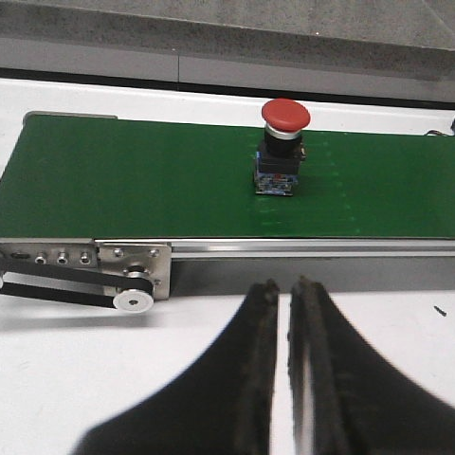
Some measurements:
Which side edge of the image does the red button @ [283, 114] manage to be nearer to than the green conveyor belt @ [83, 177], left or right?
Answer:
right
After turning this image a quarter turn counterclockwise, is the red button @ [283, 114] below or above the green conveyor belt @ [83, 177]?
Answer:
above
